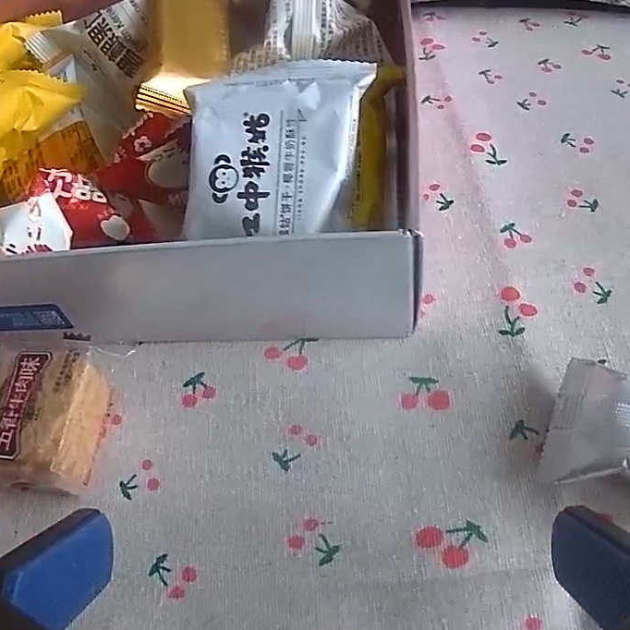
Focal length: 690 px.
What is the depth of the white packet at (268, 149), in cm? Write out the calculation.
True span ≈ 5.0 cm
Edges: (191, 147), (354, 153)
Span in the image = √((354 - 191)² + (153 - 147)²) = 163 px
Depth = focal length · true span / span in the image = 690 · 5.0 / 163 = 21.2 cm
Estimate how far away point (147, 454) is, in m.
0.195
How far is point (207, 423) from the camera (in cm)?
19.9
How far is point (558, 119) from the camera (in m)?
0.259
